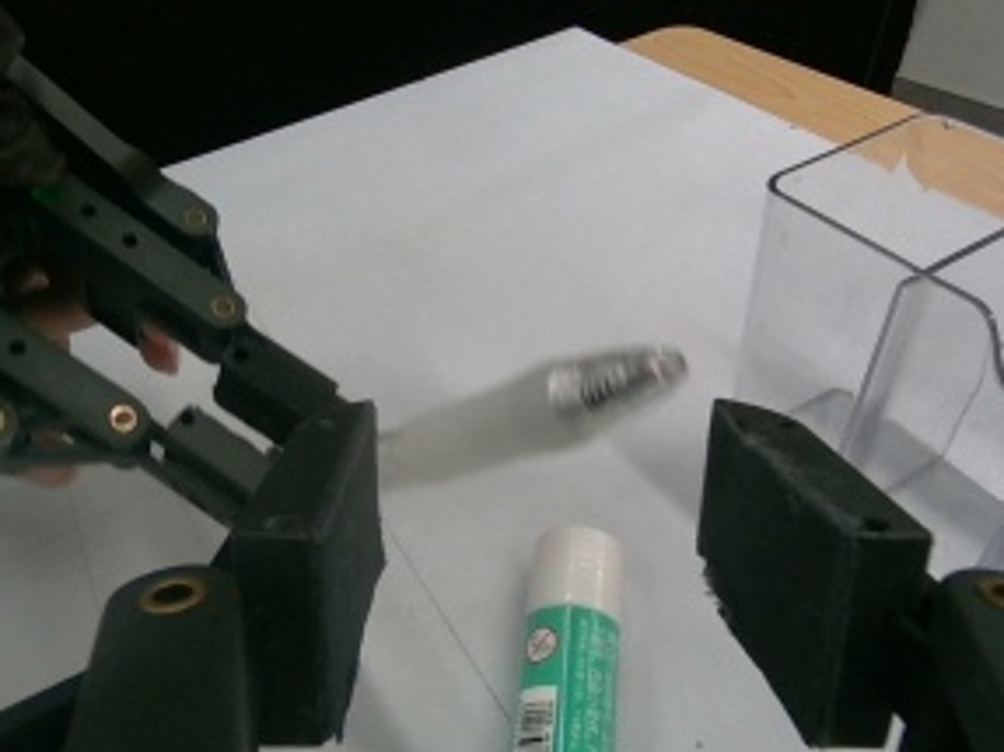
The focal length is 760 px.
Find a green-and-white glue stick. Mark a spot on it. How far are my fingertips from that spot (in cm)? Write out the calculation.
Where the fingertips would meet: pixel (534, 462), depth ≈ 11.2 cm
Green-and-white glue stick: pixel (550, 697), depth ≈ 18.0 cm
Ahead = object depth - fingertip depth = 18.0 - 11.2 = 6.8 cm
Right of the fingertips ≈ 0.9 cm
Down from the fingertips ≈ 6.0 cm
Straight-line distance = √(ahead² + right² + down²) = √(6.8² + 0.9² + 6.0²) = 9.1 cm
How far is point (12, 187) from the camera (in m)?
0.152
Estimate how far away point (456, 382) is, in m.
0.295
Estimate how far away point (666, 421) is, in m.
0.269
